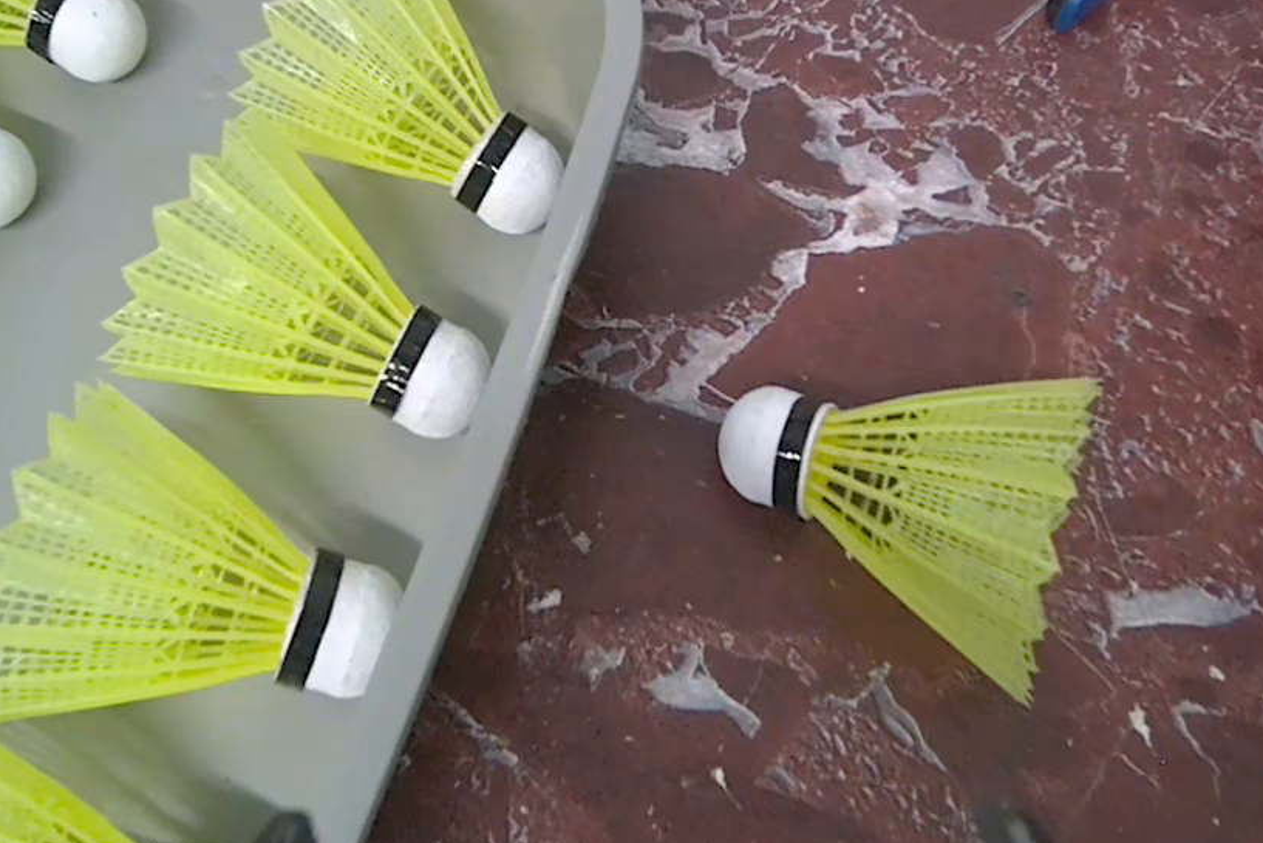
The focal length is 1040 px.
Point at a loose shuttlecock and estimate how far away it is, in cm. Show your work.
Position in the image: (925, 503)
Edges: (720, 468), (1052, 541)
Apparent span = sqrt((1052 - 720)**2 + (541 - 468)**2) = 340 px
Actual span ~ 7.1 cm
Depth = focal length * actual span / apparent span = 1040 * 7.1 / 340 = 21.7 cm
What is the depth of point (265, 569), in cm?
21.2
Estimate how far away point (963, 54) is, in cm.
31.4
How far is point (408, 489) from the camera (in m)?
0.25
